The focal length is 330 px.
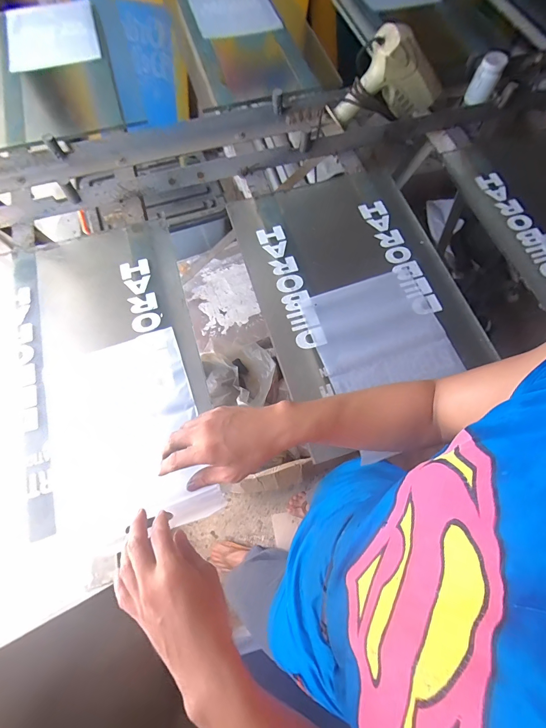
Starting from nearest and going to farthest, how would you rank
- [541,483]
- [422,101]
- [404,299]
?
[541,483], [404,299], [422,101]

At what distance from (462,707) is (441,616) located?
0.176 ft

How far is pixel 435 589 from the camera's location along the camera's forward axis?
0.257 m

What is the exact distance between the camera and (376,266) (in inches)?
28.72

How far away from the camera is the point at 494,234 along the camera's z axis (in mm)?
760

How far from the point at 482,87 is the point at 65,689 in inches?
75.03

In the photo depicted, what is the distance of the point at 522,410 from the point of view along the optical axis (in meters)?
0.248

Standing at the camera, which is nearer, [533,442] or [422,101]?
[533,442]

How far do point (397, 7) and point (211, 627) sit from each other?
178.7cm

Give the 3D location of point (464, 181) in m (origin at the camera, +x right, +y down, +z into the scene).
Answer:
(0.483, -0.459, 0.824)

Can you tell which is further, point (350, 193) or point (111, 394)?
point (350, 193)

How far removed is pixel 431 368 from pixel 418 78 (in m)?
0.726

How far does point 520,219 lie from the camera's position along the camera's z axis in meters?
0.751

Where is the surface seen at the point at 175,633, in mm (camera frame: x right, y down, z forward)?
(-86, 236, 287)

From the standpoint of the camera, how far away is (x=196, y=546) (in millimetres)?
1299

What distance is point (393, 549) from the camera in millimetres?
334

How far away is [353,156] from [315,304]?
44.7cm

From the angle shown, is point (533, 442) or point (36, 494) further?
point (36, 494)

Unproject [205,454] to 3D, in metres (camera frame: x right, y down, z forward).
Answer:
(-0.073, 0.098, 0.355)

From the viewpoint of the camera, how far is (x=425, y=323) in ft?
2.158

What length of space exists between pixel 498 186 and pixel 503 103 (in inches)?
11.35

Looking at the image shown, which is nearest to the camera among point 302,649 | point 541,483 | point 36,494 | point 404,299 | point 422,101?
point 541,483

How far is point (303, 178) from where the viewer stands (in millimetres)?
1206
